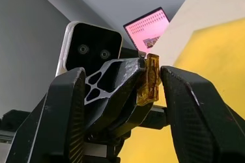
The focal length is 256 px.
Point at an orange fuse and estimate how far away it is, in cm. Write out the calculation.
Pixel: (152, 78)
Edges: (147, 103), (153, 54)
Apparent span = √((153 - 147)² + (103 - 54)²) = 49 px
Physical span ≈ 1.9 cm
Distance from the camera = focal length · physical span / apparent span = 256 · 1.9 / 49 = 9.9 cm
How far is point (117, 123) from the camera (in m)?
0.108
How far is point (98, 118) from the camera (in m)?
0.106
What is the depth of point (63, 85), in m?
0.077
